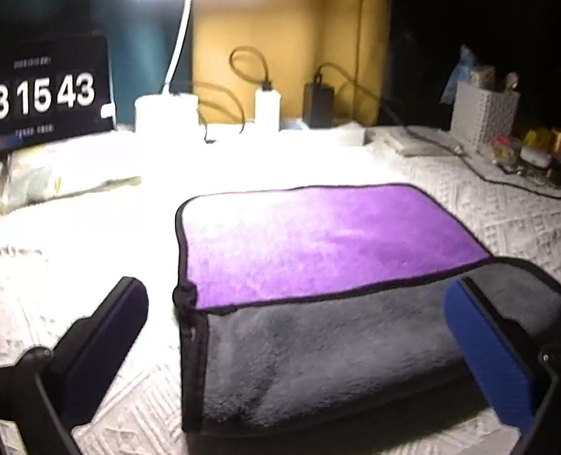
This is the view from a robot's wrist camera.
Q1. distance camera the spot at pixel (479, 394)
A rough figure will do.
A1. 20cm

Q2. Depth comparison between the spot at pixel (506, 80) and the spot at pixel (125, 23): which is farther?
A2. the spot at pixel (506, 80)

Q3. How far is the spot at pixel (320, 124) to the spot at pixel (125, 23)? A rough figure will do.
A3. 35cm

